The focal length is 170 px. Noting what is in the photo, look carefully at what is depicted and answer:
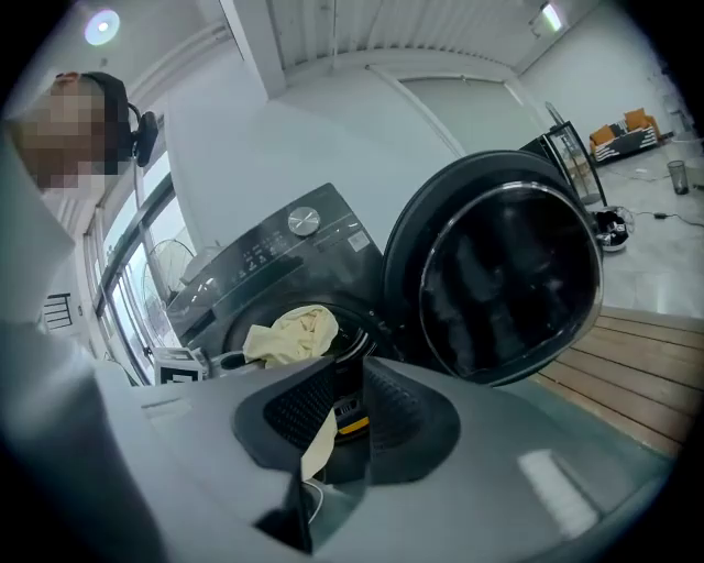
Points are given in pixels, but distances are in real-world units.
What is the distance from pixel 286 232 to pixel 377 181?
1.02 metres

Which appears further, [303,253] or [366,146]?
[366,146]

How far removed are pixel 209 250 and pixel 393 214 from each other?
1079 millimetres

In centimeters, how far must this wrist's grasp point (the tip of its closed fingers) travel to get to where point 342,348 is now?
30.9

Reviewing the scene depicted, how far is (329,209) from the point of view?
35.0cm

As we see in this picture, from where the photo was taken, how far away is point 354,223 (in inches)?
13.90

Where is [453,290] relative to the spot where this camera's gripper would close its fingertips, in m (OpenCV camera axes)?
(0.171, -0.030, 0.124)

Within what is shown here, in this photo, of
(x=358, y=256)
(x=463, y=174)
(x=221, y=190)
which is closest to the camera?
(x=463, y=174)

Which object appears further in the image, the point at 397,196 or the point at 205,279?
the point at 397,196

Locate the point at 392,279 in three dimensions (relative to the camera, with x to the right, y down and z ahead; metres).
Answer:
(0.076, 0.007, 0.277)

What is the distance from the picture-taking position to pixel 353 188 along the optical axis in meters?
1.09

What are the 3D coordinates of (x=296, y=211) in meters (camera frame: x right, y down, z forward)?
(-0.106, -0.133, 0.324)

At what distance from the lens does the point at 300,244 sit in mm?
339

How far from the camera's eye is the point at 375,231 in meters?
1.11

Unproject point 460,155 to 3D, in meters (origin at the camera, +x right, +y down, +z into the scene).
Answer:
(1.023, -1.092, 1.136)

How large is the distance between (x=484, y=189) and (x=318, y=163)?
1.20 m

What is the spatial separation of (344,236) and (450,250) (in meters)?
0.21

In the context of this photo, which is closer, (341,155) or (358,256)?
(358,256)

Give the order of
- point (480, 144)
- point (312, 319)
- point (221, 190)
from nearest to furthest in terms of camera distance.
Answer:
point (312, 319), point (221, 190), point (480, 144)

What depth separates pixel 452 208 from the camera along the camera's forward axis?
0.21 metres

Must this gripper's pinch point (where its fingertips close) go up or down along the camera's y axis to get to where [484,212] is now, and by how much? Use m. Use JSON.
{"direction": "up", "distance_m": 0.142}

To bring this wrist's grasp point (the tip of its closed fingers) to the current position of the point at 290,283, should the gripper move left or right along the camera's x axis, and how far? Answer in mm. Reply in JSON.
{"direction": "left", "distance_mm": 111}

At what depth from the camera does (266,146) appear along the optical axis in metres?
1.02

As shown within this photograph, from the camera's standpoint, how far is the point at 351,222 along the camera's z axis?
13.87 inches

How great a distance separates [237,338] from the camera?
0.34 m

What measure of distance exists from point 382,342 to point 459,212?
30.4 centimetres

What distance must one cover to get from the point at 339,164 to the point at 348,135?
299 millimetres
